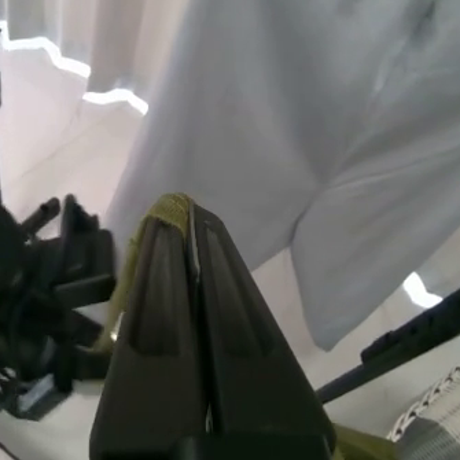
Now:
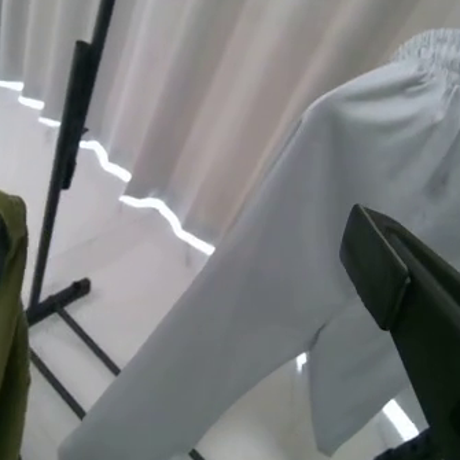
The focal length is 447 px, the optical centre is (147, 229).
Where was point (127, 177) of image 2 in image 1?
[86, 72]
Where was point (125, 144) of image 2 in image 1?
[75, 34]
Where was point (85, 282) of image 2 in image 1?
[53, 202]
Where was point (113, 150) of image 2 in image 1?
[64, 43]
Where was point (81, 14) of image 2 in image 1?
out of view
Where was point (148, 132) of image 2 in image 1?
[94, 17]
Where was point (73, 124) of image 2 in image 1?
out of view
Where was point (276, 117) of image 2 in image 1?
out of view
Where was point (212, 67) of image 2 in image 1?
out of view
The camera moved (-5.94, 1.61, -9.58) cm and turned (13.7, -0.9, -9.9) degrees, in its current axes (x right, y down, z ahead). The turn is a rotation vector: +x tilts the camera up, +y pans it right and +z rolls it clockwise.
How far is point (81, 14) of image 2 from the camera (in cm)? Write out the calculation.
Match in image 1: out of view, so can't triangulate
Depth by eye ~ 157.0 cm
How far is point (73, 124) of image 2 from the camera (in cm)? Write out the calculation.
Match in image 1: out of view, so can't triangulate
Depth by eye ~ 79.5 cm
